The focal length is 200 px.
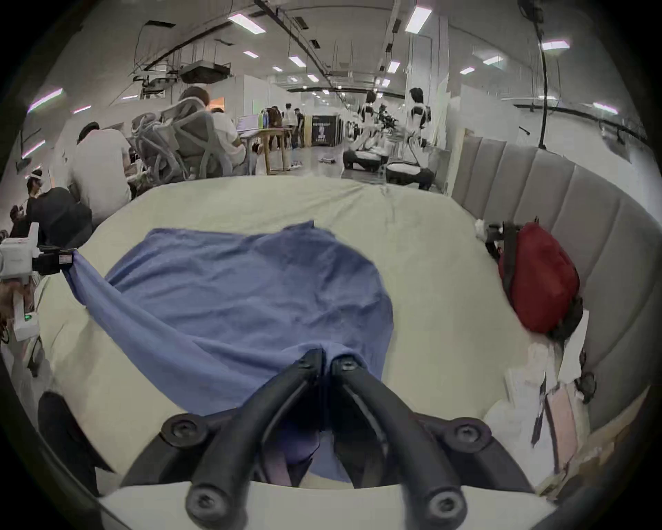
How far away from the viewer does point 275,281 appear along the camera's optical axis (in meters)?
0.338

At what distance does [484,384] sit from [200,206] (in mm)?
927

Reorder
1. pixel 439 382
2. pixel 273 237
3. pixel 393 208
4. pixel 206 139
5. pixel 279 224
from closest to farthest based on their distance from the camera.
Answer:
pixel 439 382 < pixel 273 237 < pixel 279 224 < pixel 393 208 < pixel 206 139

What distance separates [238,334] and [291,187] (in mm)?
658

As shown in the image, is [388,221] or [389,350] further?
[388,221]

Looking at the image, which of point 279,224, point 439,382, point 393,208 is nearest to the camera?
point 439,382

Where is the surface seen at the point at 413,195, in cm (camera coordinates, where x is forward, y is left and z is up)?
(77.1, -36.0, 30.6)

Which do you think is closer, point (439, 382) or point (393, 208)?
point (439, 382)

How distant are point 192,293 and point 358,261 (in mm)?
319

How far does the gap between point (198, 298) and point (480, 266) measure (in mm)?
619

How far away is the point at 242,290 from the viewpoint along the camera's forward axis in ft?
1.036

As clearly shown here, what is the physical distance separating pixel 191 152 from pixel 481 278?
146.6 cm

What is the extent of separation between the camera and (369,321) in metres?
0.277

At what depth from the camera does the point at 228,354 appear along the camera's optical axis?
0.215 m

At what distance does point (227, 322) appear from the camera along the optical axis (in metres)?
0.262

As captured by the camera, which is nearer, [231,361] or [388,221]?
[231,361]

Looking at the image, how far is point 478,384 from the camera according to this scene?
193 mm

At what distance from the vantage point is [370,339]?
0.256 metres

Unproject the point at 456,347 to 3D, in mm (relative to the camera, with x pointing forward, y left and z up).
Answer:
(243, -192, -126)

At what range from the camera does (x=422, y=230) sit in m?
0.517

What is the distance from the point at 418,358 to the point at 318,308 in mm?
164

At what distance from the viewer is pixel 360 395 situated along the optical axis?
0.066 m

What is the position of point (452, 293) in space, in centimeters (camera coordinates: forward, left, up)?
(33.2, -23.5, -5.4)
